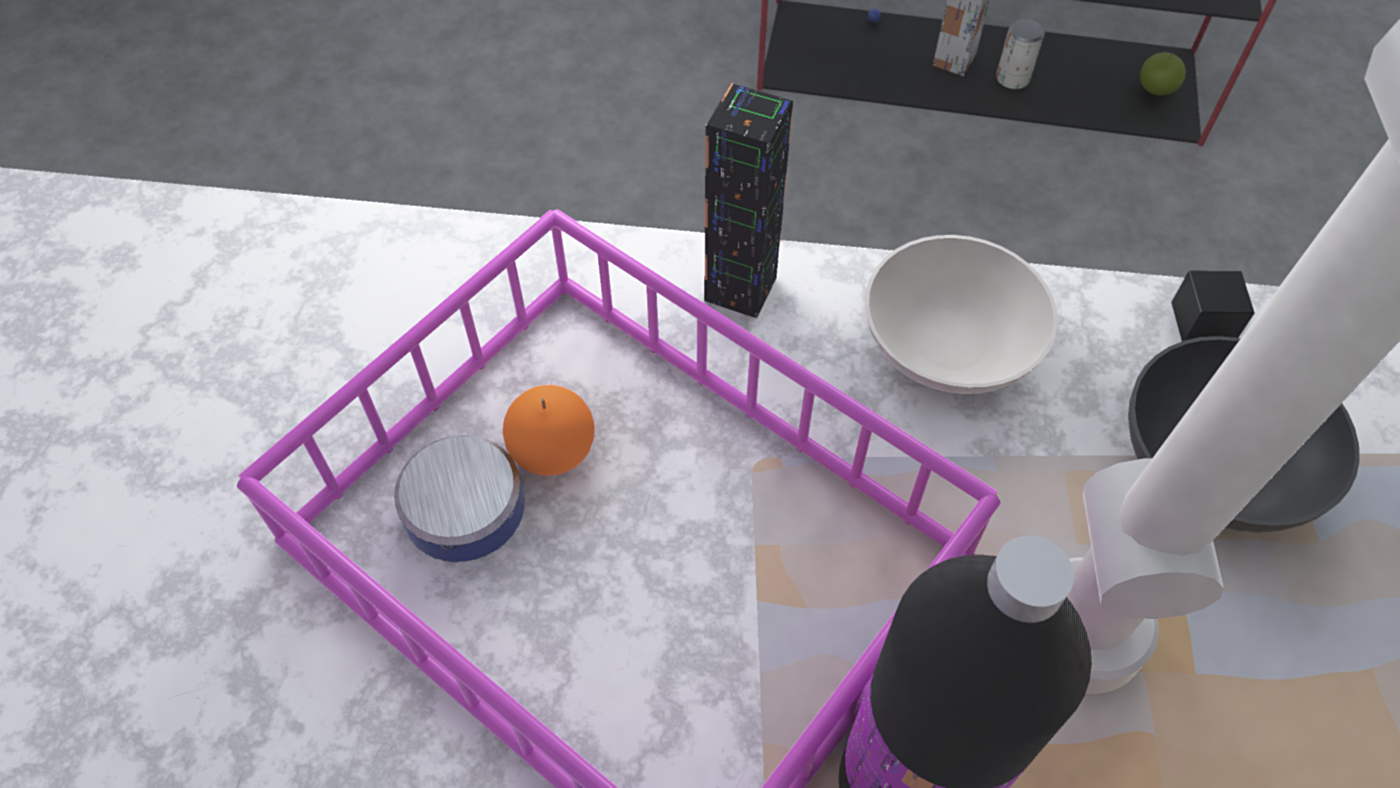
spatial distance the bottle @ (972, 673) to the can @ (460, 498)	16.0 in
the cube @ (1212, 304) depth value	33.9 in
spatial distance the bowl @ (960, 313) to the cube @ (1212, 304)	7.2 in
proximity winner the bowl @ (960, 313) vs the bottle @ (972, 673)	the bottle
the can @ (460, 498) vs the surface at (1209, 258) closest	the can @ (460, 498)
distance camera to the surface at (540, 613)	30.2 in
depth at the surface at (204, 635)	29.9 in
